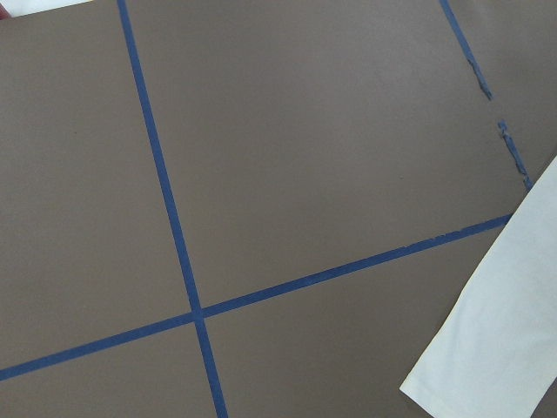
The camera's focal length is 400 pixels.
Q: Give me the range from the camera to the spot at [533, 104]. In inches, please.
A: 19.5 in
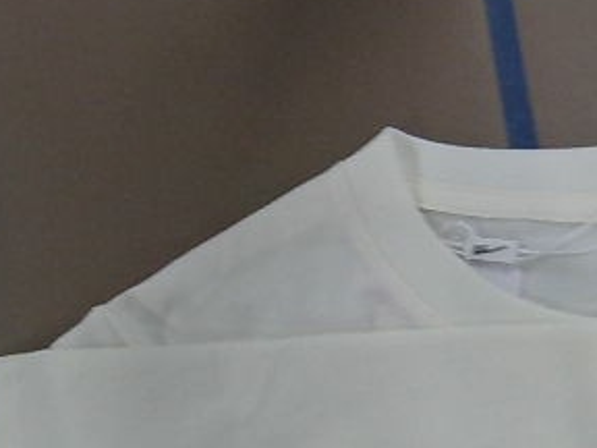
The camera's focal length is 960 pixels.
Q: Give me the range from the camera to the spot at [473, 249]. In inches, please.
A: 13.9 in
